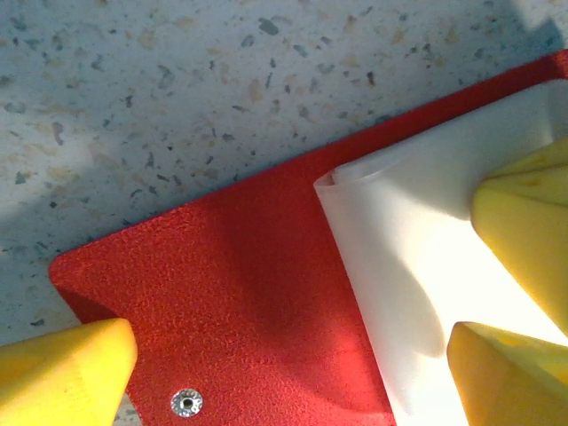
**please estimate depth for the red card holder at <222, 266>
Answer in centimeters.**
~9.4 centimeters

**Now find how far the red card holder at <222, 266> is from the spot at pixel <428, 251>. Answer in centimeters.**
~5.9 centimeters

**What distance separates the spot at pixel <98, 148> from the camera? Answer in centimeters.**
~8.1 centimeters

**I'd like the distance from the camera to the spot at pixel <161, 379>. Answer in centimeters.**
~9.8 centimeters

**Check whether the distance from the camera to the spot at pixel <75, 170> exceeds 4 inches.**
no

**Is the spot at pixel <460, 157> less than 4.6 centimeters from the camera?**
no

